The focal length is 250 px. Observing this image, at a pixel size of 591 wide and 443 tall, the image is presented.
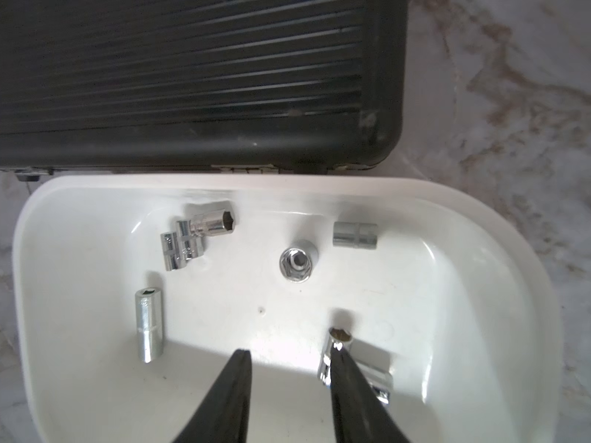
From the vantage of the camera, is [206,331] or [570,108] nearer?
[570,108]

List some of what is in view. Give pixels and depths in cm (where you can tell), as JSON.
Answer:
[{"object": "black ribbed case", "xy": [172, 76], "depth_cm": 10.6}, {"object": "storage box", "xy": [210, 182]}]

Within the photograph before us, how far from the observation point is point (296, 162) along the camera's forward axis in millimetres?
102

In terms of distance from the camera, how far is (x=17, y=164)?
141mm

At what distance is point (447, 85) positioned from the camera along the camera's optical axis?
0.133 meters

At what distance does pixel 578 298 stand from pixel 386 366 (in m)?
0.102

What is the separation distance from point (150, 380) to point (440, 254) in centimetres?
22.6

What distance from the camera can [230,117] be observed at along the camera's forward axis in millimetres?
100

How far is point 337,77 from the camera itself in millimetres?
88

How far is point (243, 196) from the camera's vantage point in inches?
6.22

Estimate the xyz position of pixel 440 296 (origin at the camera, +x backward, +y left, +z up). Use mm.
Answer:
(-142, -82, -39)

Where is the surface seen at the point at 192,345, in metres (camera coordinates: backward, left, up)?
(-0.189, 0.079, -0.089)

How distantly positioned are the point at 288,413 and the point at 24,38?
25.6cm

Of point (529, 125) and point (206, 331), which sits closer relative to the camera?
point (529, 125)

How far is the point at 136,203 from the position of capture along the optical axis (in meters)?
0.169

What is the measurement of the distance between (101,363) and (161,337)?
39 mm

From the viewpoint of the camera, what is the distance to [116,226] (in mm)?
172

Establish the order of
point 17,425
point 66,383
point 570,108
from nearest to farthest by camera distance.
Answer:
1. point 570,108
2. point 66,383
3. point 17,425
